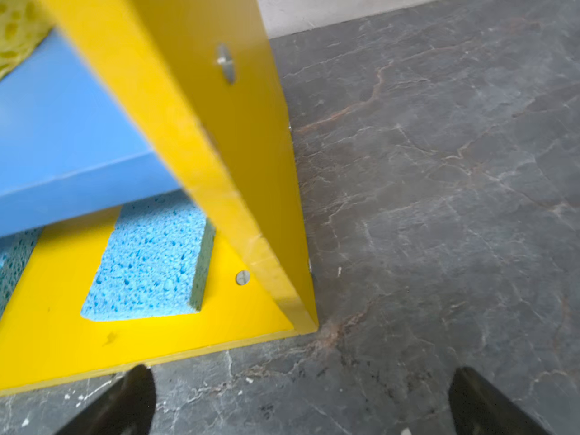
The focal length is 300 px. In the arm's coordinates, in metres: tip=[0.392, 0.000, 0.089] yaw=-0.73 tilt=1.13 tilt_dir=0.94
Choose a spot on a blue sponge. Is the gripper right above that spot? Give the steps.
Blue sponge: at (149, 280)
Going straight down, the gripper lands at: (339, 409)
Error right in the image ≈ -0.113 m
Error up in the image ≈ 0.064 m
Image right, in the arm's axes = (cos(yaw), sin(yaw)) = (cos(-0.73), sin(-0.73)) = (0.745, -0.667)
Image up, in the arm's axes = (-sin(yaw), cos(yaw)) = (0.667, 0.745)
Move = error right × image right + error up × image up = -0.113 × (0.745, -0.667) + 0.064 × (0.667, 0.745) = (-0.041, 0.123) m
Target = tip + move = (0.392, 0.000) + (-0.041, 0.123) = (0.351, 0.123) m
Distance to move = √((-0.041)² + 0.123²) = 0.130 m
Lined up (within 0.02 m)? 0.130 ≥ 0.02, so no
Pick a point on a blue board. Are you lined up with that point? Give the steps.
Blue board: at (16, 157)
Going straight down, the gripper lands at: (339, 409)
Error right in the image ≈ -0.062 m
Error up in the image ≈ 0.037 m
Image right, in the arm's axes = (cos(yaw), sin(yaw)) = (cos(-0.73), sin(-0.73)) = (0.745, -0.667)
Image up, in the arm's axes = (-sin(yaw), cos(yaw)) = (0.667, 0.745)
Move = error right × image right + error up × image up = -0.062 × (0.745, -0.667) + 0.037 × (0.667, 0.745) = (-0.022, 0.069) m
Target = tip + move = (0.392, 0.000) + (-0.022, 0.069) = (0.370, 0.069) m
Distance to move = √((-0.022)² + 0.069²) = 0.072 m
Lined up (within 0.02 m)? 0.072 ≥ 0.02, so no
